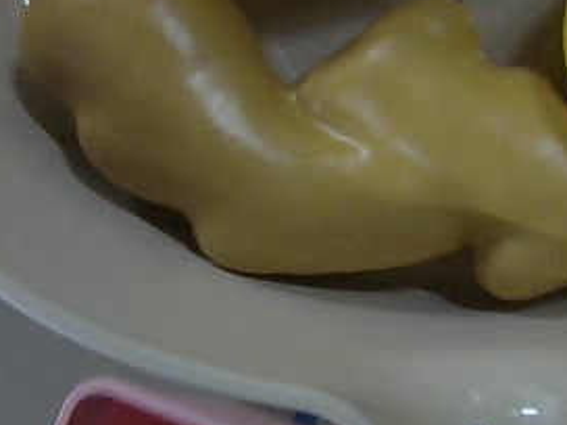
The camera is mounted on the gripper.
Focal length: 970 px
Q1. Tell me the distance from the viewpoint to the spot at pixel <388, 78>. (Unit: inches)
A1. 6.4

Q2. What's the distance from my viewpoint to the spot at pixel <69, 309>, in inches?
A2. 5.8

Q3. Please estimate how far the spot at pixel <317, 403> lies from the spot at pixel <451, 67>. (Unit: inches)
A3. 2.4

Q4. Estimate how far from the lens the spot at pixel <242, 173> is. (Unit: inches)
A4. 6.5

